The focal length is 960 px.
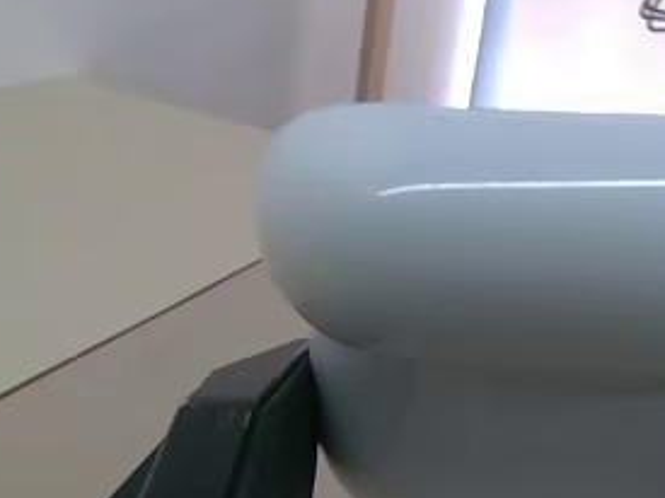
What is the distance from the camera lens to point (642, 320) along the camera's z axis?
3.03 inches

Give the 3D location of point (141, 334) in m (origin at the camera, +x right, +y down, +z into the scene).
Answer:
(-0.099, 0.046, 0.520)

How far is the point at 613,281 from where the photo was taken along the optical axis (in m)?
0.08

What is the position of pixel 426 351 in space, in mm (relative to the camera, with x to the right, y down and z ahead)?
(9, 9, 85)

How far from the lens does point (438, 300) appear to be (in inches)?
3.17

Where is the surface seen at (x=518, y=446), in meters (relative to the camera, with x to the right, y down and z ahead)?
(0.018, 0.020, 0.092)

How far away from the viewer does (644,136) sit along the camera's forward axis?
0.08 metres

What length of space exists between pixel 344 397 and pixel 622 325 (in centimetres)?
3.1

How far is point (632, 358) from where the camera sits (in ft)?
0.26

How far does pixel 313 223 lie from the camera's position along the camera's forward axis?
81mm

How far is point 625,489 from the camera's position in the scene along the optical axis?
9.1cm

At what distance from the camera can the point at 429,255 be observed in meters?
0.08

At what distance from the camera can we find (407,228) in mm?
80

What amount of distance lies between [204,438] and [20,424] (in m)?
0.38
